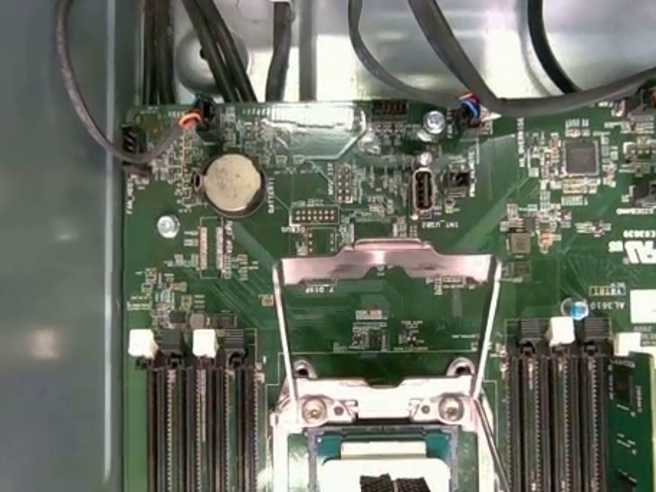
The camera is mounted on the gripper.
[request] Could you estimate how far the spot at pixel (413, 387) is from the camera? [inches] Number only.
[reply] 7.3
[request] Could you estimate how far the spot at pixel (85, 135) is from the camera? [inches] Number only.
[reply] 7.4
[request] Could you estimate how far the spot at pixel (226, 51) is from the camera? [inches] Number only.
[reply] 8.7
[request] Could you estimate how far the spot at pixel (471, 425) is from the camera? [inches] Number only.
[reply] 7.4
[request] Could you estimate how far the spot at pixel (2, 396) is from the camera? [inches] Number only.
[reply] 5.5
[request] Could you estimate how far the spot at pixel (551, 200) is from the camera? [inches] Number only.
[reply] 7.8
